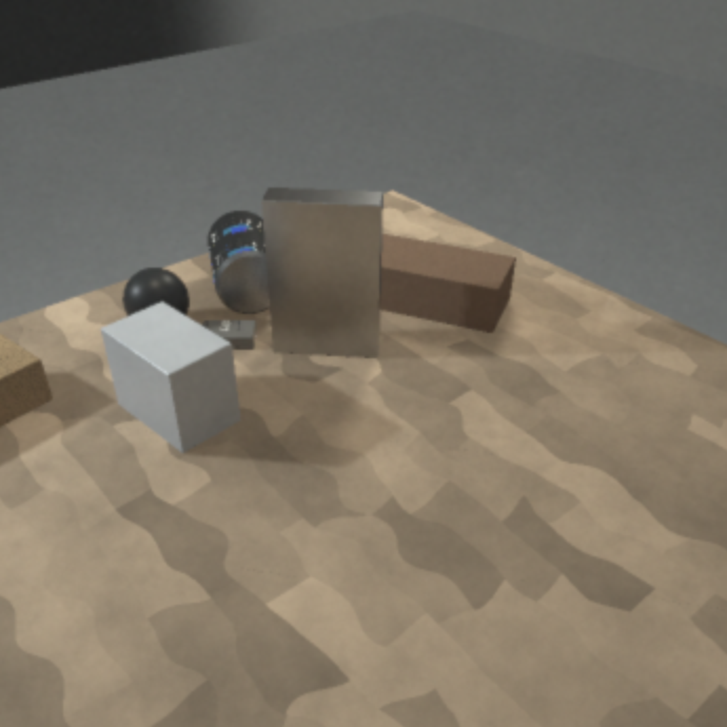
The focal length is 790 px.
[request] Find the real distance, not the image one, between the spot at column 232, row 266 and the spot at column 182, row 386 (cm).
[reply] approx. 21.7 centimeters
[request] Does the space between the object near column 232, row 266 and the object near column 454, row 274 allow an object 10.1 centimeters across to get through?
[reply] no
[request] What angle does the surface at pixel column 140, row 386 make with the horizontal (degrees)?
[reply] approx. 90°
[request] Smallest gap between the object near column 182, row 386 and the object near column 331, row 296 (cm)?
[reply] approx. 9.3 centimeters
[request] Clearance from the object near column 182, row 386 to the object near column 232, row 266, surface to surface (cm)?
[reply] approx. 11.0 centimeters
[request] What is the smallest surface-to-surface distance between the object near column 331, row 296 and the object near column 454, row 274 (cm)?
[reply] approx. 6.0 centimeters
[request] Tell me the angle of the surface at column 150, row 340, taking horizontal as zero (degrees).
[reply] approx. 0°
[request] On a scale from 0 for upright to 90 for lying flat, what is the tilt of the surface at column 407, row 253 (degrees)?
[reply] approx. 90°
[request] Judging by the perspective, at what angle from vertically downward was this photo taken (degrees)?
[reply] approx. 56°
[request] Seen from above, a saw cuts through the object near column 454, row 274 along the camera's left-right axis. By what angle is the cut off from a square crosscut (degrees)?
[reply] approx. 68°
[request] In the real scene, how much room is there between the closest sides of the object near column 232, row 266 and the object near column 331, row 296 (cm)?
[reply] approx. 4.7 centimeters
